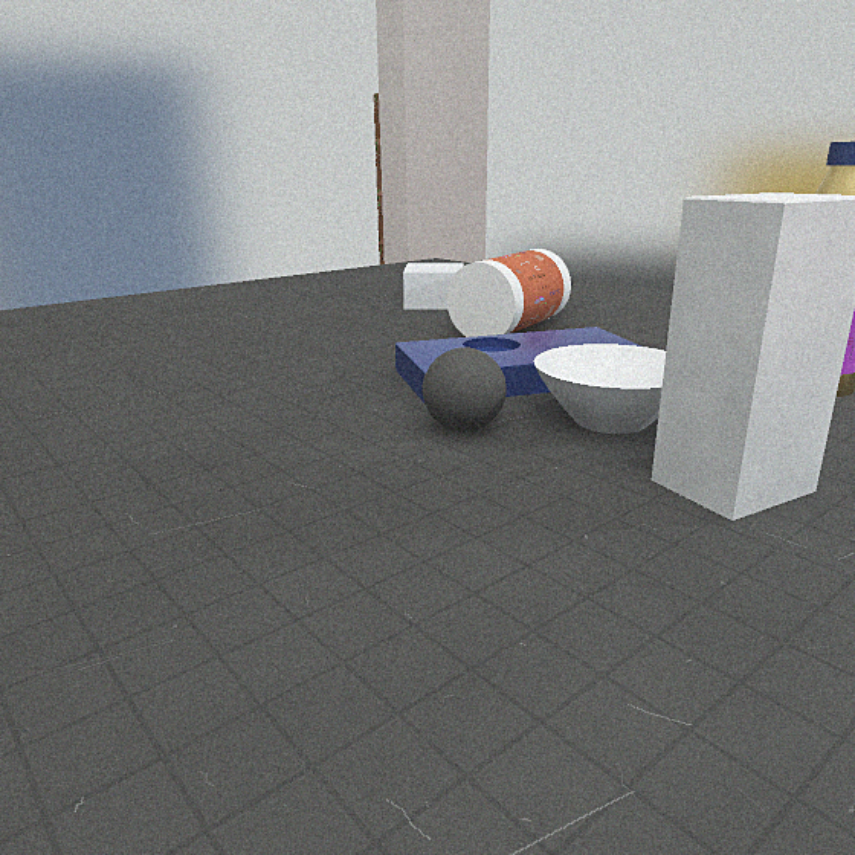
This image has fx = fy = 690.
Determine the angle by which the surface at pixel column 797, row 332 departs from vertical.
around 0°
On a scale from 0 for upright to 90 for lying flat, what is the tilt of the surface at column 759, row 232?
around 0°
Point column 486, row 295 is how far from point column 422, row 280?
around 15.9 centimetres
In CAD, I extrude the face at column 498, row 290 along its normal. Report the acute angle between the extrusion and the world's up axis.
around 90°
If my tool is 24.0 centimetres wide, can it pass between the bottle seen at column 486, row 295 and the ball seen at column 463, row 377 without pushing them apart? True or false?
false
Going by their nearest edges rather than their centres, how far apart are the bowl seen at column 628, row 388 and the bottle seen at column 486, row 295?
around 13.4 centimetres
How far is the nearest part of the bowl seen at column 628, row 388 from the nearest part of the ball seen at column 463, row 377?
around 1.9 centimetres
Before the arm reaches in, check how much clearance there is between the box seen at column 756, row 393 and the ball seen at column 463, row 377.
around 8.8 centimetres
